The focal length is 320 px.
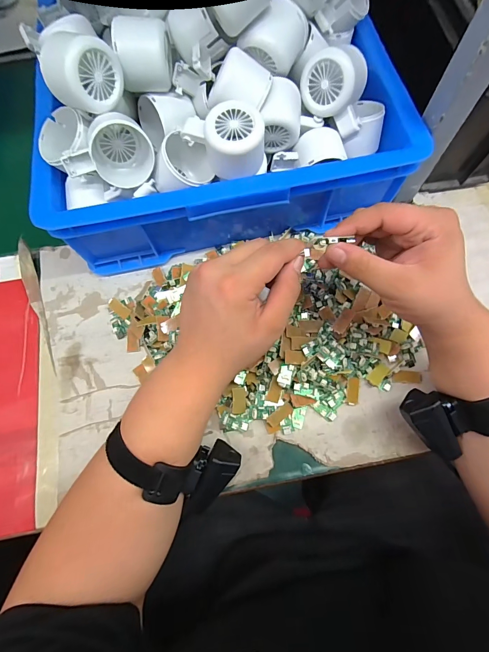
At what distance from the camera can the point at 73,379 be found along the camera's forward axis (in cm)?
39.4

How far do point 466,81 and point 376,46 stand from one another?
0.15 m

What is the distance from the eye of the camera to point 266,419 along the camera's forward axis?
0.36m

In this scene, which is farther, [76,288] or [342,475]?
[342,475]

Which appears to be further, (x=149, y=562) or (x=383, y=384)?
(x=383, y=384)

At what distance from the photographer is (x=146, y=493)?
0.911 feet

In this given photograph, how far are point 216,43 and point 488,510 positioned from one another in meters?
0.54

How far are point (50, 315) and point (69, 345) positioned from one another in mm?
52

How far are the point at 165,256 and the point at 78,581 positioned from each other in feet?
1.14

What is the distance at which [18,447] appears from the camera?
37.2 cm

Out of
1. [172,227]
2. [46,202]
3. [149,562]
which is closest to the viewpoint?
[149,562]

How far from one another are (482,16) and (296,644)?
1.683 feet

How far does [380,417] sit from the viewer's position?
365 mm

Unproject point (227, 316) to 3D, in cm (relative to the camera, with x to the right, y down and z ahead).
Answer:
(-1.3, -0.7, 24.4)

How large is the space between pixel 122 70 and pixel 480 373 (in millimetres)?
430

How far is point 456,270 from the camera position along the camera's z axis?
0.827ft

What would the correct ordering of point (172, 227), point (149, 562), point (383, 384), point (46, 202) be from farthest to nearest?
point (172, 227)
point (383, 384)
point (46, 202)
point (149, 562)

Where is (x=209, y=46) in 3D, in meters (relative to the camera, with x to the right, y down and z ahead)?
(-0.035, -0.279, 0.324)

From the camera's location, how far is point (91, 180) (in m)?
0.34

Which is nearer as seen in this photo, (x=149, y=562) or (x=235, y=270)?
(x=235, y=270)

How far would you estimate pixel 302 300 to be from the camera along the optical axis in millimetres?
392

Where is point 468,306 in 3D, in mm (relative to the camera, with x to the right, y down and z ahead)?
(182, -16, 263)

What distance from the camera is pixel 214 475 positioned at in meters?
0.31
